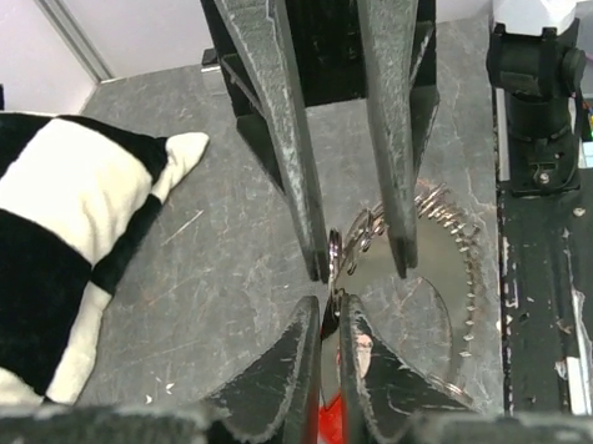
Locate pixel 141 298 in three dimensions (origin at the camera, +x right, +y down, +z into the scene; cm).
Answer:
(-18.2, 9.2, 65.3)

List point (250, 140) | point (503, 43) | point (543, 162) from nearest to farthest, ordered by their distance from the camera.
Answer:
point (250, 140) → point (503, 43) → point (543, 162)

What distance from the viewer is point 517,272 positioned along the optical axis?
50.8cm

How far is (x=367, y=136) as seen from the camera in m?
0.70

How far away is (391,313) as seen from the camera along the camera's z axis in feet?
1.73

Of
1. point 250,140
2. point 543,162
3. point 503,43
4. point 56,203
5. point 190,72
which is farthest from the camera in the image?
point 190,72

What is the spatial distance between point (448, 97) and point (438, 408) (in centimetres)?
67.8

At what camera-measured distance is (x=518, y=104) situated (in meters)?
0.56

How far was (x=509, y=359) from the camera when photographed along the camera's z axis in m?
0.46

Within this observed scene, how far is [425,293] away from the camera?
20.77 inches

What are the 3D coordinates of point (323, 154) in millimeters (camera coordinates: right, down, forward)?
(37, -89, 710)

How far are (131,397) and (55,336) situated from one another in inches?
3.97

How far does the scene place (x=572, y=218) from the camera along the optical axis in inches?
20.58

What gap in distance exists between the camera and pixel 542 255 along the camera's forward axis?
1.674 ft

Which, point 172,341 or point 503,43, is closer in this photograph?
point 503,43

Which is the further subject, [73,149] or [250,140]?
[73,149]

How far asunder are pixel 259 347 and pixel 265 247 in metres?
0.13

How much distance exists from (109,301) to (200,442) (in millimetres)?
671

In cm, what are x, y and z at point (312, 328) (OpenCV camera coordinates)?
(0.4, 2.3, 11.6)

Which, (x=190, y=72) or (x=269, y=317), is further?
(x=190, y=72)

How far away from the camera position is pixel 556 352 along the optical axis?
448 millimetres

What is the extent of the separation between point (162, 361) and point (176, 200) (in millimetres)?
243

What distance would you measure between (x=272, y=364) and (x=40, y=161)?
0.61 metres
